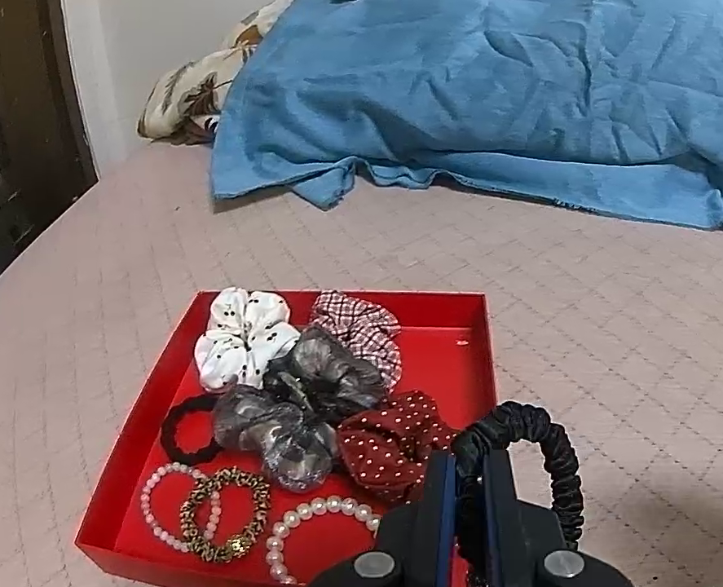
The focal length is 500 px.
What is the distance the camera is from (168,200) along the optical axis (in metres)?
0.647

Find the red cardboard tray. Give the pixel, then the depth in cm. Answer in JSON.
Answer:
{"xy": [133, 443], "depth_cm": 29.1}

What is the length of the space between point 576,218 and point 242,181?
1.337 feet

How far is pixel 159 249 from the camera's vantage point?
551mm

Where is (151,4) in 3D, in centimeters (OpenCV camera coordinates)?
(-51.0, -64.9, 93.0)

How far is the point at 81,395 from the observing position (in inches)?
14.47

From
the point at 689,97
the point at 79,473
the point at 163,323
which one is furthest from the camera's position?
the point at 689,97

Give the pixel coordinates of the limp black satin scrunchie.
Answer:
[540,451]

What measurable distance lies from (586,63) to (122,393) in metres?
0.591

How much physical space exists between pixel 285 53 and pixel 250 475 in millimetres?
622

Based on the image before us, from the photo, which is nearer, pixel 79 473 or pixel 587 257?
pixel 79 473

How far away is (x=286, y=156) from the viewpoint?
0.648 m

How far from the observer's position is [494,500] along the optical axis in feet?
0.310

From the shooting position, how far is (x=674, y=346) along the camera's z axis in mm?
348

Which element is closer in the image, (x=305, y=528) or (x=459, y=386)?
(x=305, y=528)

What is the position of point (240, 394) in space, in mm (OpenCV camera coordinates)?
(-70, 55, 274)

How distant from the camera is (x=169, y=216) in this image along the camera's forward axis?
0.612m

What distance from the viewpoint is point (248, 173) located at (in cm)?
63.3

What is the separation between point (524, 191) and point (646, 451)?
0.375 metres
